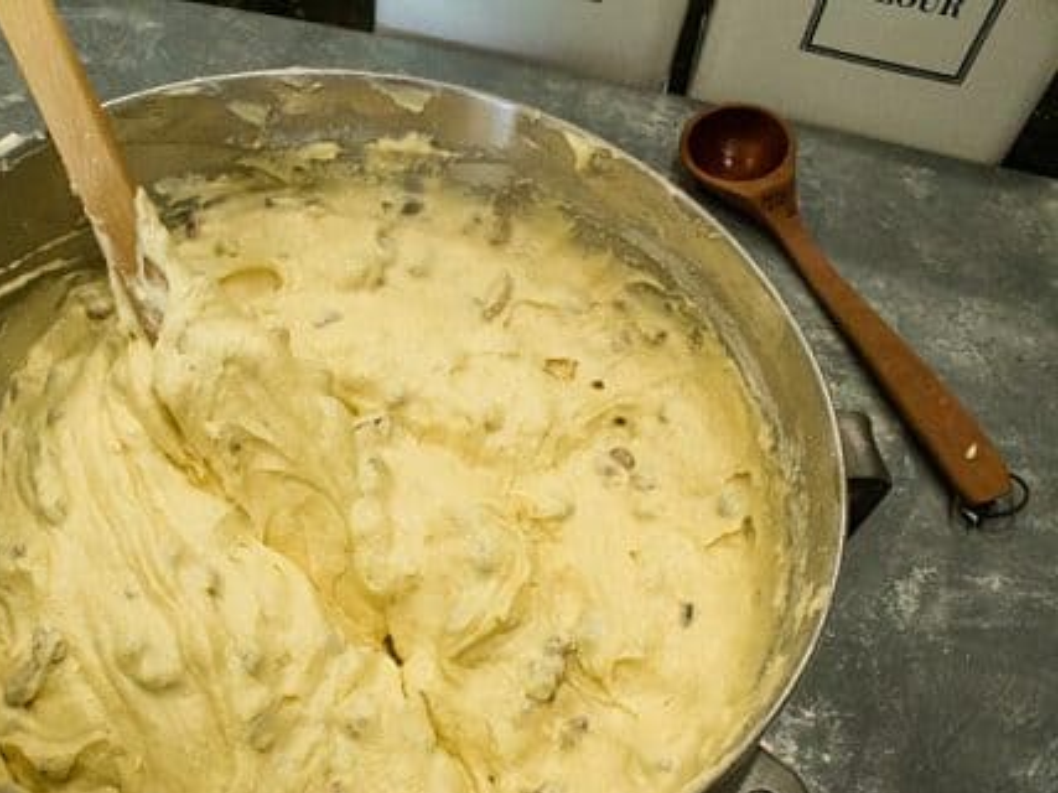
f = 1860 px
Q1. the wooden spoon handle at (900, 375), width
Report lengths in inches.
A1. Approximately 0.6 in.

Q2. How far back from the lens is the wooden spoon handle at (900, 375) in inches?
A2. Estimated at 22.8 in.

